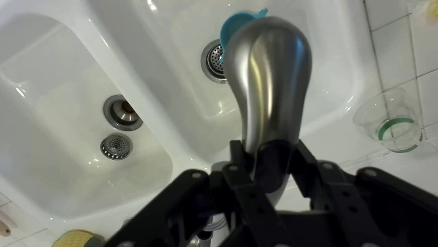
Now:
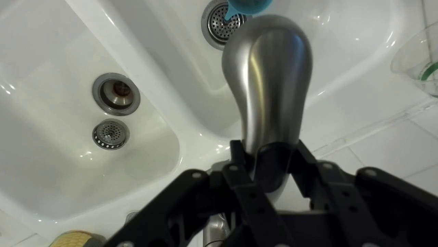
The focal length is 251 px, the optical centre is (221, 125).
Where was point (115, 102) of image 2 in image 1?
[123, 118]
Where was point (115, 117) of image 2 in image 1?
[121, 131]
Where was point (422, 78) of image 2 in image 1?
[380, 131]
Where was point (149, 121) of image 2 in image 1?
[150, 137]
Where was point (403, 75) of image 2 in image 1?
[364, 127]
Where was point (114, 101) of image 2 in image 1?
[122, 117]
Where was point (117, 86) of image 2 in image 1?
[125, 104]
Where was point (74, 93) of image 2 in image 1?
[88, 109]
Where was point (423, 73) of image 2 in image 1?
[381, 127]
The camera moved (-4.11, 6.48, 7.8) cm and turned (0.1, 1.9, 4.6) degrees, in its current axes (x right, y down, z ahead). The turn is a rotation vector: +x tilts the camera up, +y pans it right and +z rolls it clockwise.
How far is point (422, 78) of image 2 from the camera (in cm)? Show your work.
Match in image 1: (380, 131)
Lens distortion: small
With the camera's turn undone = (380, 131) rotated by (-0.1, -1.9, -4.6) degrees = (369, 119)
Disparity in x = 369 - 422 = -53 px
Pixels from centre = 369 - 221 = 148 px
Depth = (focal length × move right - pixels from centre × move ahead) / disparity = (251 × (-4.11) - 148 × 7.8) / (-53) = (-1031.61 - 1154.4) / (-53) = -2186.01 / (-53) = 41.2 cm
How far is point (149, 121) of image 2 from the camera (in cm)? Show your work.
Match in image 1: (150, 137)
Lens distortion: small
With the camera's turn undone = (150, 137) rotated by (-0.1, -1.9, -4.6) degrees = (142, 144)
Disparity in y = 144 - 121 = 23 px
Pixels from centre = 144 - 125 = 19 px
Depth = (focal length × move down - pixels from centre × move ahead) / disparity = (251 × 6.48 - 19 × 7.8) / 23 = (1626.48 - 148.2) / 23 = 1478.28 / 23 = 64.3 cm
